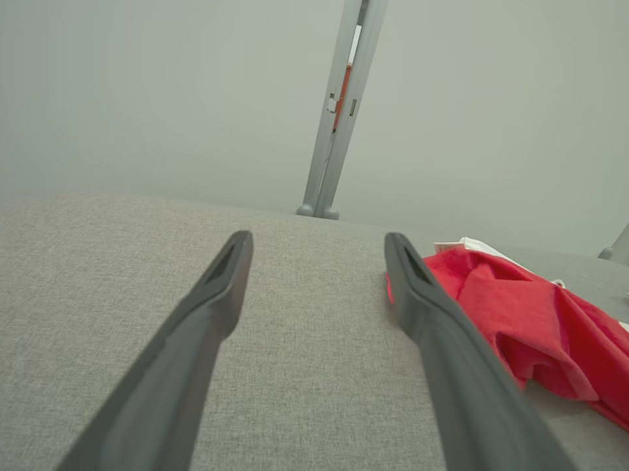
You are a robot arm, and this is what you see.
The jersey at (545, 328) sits 21.2 cm from the camera.
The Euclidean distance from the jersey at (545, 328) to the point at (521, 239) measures 87.0 cm.
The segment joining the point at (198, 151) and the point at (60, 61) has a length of 28.9 cm.
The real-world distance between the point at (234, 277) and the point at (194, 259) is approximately 24.5 cm.
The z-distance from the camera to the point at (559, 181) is 85.9 cm.
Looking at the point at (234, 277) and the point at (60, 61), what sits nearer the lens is the point at (234, 277).
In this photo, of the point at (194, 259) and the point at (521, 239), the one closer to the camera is the point at (194, 259).
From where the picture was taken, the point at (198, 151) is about 67.8 cm away.
